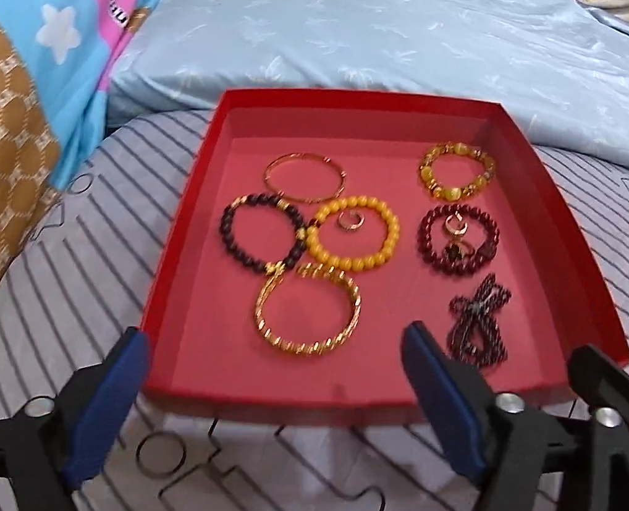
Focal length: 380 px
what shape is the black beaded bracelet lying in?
It's lying in a roughly circular loop.
For this image, determine the depth of the spot @ (364,25).
416 mm
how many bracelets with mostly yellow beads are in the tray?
There are two bracelets with mostly yellow beads.
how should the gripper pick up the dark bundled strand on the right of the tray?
Pinch it gently around the middle of the bundle and lift slowly so it doesn't snag or come apart.
how far the point at (326,35) from the point at (560,160)
291 mm
Which is nearer in depth, the point at (308,156) or the point at (436,500)?
the point at (436,500)
